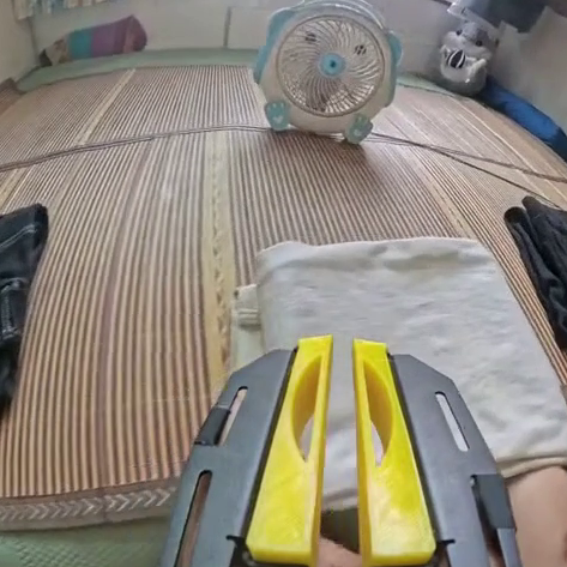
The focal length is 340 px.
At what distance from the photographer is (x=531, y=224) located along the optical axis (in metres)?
0.603

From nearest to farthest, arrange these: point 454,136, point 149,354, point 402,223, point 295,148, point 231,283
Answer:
point 149,354
point 231,283
point 402,223
point 295,148
point 454,136

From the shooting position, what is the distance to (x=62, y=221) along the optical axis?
541 millimetres

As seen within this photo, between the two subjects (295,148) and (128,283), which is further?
(295,148)

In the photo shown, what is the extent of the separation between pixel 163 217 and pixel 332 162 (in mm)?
385

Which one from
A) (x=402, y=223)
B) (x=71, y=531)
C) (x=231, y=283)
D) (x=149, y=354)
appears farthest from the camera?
(x=402, y=223)

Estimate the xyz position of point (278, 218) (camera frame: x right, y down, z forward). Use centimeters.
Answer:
(-1.0, -10.7, 56.4)

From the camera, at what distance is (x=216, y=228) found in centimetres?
52.9

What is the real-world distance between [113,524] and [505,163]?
1.296 metres

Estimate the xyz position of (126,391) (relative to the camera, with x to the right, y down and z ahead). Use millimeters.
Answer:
(-179, 110, 346)

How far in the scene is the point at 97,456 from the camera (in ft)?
0.978

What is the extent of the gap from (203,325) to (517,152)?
1296 millimetres

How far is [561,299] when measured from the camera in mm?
484

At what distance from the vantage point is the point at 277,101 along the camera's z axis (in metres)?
0.754

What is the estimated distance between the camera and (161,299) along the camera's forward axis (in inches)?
16.89

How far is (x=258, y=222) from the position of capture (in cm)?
55.1

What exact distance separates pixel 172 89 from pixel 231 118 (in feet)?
1.216

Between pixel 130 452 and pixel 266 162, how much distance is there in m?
0.576

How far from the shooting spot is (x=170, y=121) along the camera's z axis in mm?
823

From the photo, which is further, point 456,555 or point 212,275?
point 212,275

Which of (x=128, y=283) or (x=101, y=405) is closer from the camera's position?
(x=101, y=405)

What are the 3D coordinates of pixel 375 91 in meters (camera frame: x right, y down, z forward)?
(0.197, -0.472, 0.744)

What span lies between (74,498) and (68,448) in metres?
0.053
